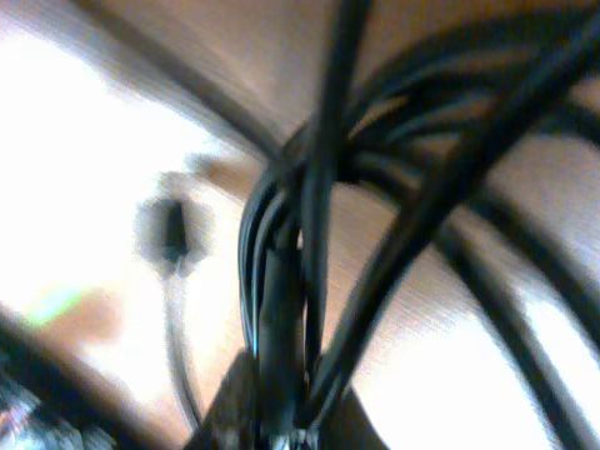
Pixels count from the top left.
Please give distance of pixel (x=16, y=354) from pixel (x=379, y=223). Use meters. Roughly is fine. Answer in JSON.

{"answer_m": 0.31}

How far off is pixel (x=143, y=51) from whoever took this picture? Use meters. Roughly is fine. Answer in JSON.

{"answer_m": 0.13}

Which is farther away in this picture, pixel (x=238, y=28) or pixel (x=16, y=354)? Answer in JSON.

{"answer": "pixel (x=16, y=354)"}

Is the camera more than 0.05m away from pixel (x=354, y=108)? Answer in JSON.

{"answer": true}

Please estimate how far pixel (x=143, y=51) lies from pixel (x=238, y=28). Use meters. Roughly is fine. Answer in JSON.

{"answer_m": 0.04}

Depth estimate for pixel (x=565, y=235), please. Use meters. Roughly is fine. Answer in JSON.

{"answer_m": 0.09}

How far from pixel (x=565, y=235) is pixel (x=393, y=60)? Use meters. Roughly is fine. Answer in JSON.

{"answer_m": 0.06}

